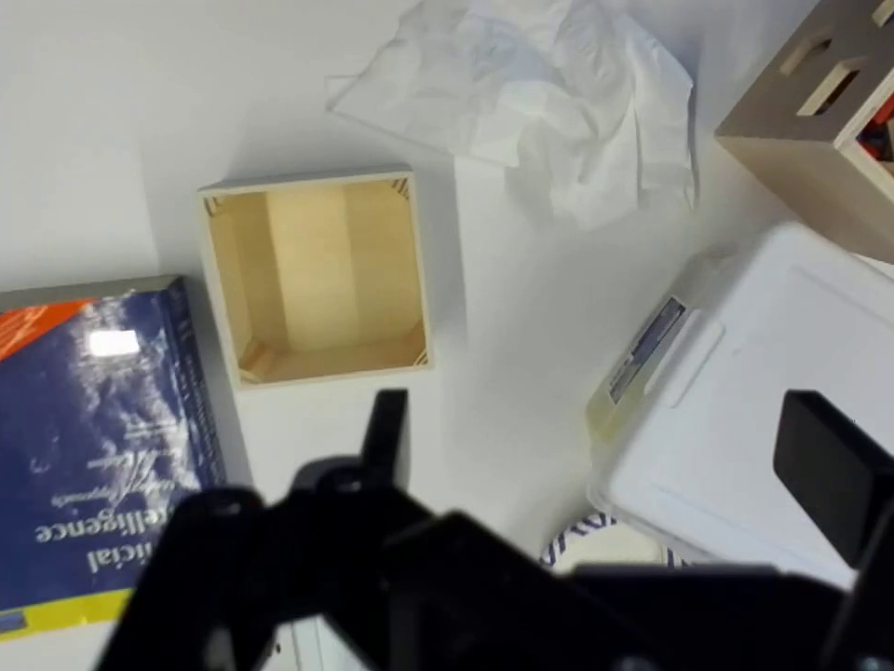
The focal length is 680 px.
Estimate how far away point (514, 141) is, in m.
0.465
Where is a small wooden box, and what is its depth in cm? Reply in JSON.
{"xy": [315, 282], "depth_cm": 49.2}
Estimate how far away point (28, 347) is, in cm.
44.1
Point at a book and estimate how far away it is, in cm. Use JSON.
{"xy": [46, 383], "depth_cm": 44.9}
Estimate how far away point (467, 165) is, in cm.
48.0
